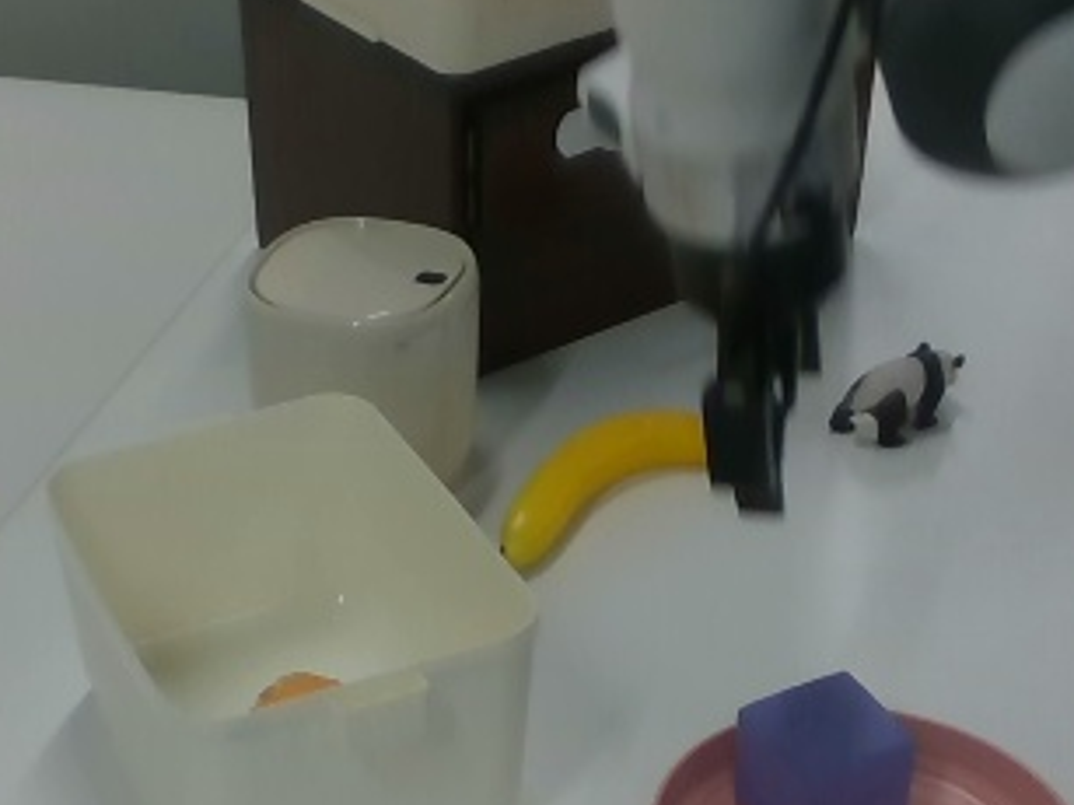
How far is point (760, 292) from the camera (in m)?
0.89
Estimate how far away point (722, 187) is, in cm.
84.1
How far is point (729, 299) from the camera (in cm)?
89.9
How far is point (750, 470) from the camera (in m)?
0.93
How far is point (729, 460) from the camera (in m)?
0.94
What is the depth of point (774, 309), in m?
0.90
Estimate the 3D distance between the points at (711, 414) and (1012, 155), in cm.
20.6
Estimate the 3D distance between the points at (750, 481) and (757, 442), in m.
0.02
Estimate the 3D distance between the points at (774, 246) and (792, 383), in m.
0.08
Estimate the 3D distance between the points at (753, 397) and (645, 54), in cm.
16.0
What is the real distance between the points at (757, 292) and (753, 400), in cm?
4.5
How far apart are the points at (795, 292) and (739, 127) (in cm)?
10.0
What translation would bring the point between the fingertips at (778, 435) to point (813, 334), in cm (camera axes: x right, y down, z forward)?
1.7, -4.8, 0.0
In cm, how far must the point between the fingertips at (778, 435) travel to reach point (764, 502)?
5.9
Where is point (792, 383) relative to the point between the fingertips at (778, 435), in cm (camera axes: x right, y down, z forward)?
-1.2, -1.7, -7.8
